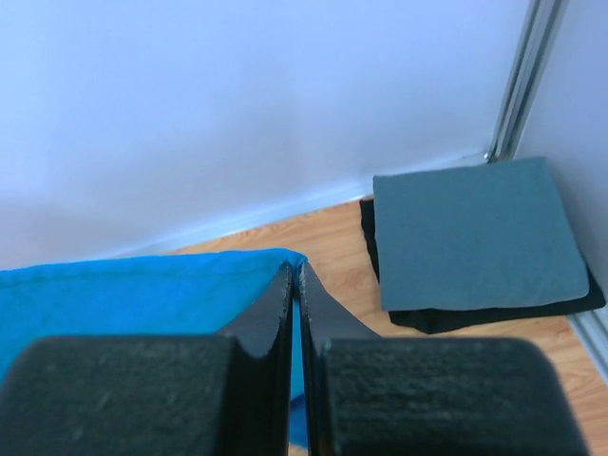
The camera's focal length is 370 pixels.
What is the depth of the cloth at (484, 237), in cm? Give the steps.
Physical size ≈ 22.6 cm
Endpoints: (378, 249), (569, 228)
Size in pixels = √((569 − 378)² + (249 − 228)²) = 192 px
Distance from the camera = focal length × physical size ÷ size in pixels = 370 × 22.6 ÷ 192 = 43.6 cm
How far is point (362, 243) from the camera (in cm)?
58.8
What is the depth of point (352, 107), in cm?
51.7
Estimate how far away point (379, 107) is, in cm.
52.5
